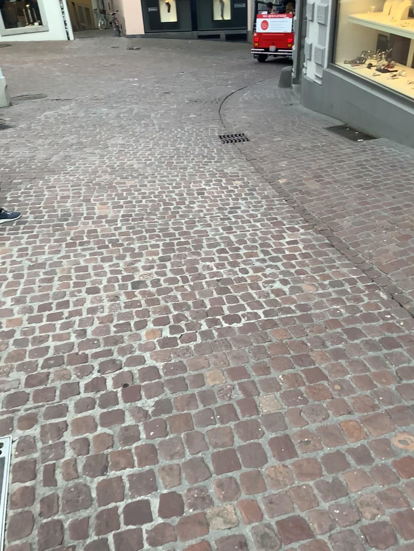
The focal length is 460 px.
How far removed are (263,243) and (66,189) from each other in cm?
217

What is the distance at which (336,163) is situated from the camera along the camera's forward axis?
4.93m

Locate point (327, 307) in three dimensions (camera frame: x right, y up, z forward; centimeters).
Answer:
(70, -22, 262)

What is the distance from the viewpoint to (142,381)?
2131 millimetres

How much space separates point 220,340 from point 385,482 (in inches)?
40.3

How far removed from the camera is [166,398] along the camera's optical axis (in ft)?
6.66

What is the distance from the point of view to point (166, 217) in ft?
12.7

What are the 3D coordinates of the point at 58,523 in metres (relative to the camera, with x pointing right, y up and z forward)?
(-0.49, -0.85, 1.53)

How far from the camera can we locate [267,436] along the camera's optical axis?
182 centimetres

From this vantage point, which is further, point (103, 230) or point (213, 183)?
point (213, 183)

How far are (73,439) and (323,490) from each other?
0.97 m

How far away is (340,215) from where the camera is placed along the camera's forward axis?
3.77 metres

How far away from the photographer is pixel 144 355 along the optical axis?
230 cm

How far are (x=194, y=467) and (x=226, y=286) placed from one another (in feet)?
4.34

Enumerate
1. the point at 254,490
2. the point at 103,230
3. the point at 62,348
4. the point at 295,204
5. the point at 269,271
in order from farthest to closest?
the point at 295,204
the point at 103,230
the point at 269,271
the point at 62,348
the point at 254,490

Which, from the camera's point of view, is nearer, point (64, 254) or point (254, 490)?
point (254, 490)

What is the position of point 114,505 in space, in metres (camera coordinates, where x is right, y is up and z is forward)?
(-0.32, -0.81, 1.58)

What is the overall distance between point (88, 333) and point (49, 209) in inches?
78.5

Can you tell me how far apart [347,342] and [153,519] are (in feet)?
4.23

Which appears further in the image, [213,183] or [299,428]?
[213,183]

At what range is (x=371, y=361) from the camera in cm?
219

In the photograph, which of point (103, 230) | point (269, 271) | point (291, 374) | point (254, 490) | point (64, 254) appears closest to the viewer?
point (254, 490)

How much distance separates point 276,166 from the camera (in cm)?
500
